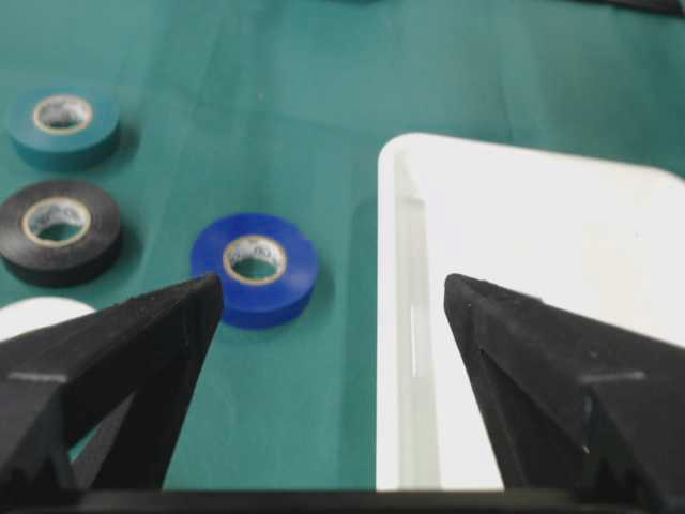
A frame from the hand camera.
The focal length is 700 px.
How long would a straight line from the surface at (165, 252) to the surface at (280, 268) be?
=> Just about 0.073 m.
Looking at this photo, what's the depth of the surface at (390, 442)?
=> The depth is 0.315 m.
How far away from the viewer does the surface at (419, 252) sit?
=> Somewhere near 0.449 m.
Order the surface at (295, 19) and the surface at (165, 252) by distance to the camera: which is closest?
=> Going with the surface at (165, 252).
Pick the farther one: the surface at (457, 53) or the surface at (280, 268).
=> The surface at (457, 53).
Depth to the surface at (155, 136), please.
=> 0.480 m from the camera.
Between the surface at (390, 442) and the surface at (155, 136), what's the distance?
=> Estimated: 0.280 m.
